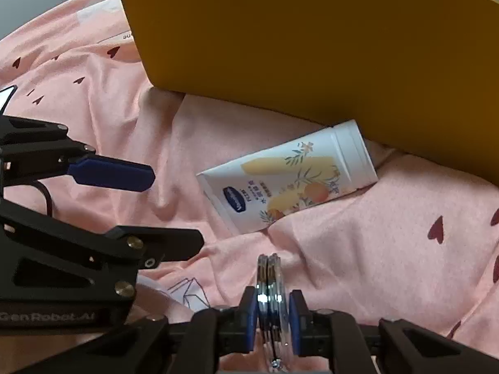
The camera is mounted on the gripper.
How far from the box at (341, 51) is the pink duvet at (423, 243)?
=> ~4.4 inches
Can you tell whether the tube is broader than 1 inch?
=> yes
